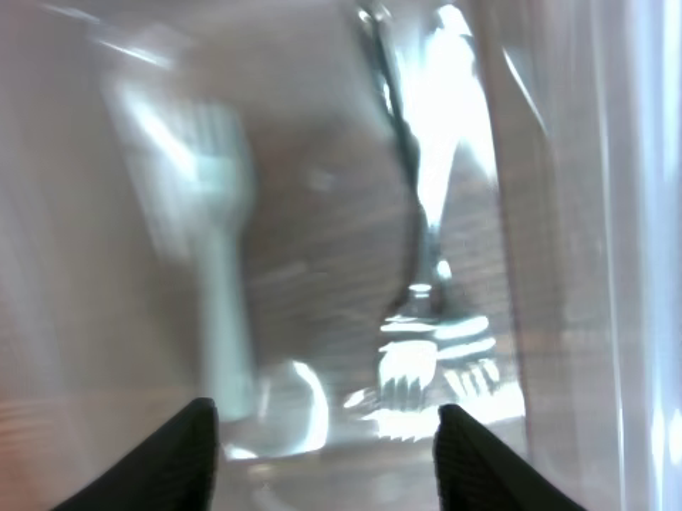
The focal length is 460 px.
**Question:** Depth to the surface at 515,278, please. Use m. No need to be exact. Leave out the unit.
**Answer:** 0.22

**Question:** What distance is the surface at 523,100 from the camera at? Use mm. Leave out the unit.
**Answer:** 193

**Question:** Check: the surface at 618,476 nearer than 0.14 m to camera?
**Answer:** no

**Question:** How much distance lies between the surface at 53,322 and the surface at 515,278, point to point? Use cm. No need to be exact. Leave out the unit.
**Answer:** 23

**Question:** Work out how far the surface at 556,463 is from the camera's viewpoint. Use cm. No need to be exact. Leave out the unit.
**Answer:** 24

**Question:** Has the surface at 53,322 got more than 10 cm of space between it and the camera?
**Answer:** yes

